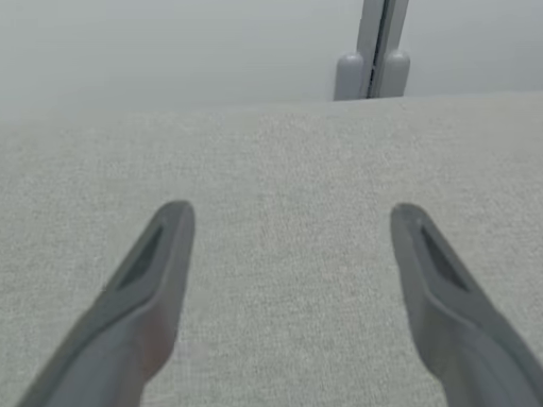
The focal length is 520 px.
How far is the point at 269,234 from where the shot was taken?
35.5 cm

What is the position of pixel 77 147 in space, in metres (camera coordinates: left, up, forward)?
(0.159, 0.047, 0.437)

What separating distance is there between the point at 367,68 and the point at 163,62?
30.0 cm

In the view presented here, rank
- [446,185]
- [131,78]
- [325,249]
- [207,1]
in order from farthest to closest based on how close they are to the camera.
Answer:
[131,78] → [207,1] → [446,185] → [325,249]

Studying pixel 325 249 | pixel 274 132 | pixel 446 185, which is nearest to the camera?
pixel 325 249

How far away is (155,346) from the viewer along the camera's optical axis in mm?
82

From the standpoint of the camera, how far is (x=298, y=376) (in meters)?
0.285

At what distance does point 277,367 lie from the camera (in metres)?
0.288

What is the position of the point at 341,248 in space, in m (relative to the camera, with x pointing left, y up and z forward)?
(-0.047, -0.029, 0.344)

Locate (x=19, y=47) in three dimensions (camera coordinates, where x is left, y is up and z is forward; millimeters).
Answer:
(338, 211, 714)

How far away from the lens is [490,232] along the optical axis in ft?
1.146

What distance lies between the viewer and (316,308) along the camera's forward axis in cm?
31.2

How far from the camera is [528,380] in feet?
0.215

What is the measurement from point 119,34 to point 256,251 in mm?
488

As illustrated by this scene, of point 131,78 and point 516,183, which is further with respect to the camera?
point 131,78

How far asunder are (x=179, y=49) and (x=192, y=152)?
0.357m

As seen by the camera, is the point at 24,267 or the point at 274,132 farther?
the point at 274,132

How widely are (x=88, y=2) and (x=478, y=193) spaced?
1.801 ft

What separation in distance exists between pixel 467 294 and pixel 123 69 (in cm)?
73.9

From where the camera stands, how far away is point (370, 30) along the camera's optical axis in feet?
2.387

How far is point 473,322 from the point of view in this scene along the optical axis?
0.242 ft

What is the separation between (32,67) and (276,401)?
2.106 ft

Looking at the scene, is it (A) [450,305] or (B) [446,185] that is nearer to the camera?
(A) [450,305]
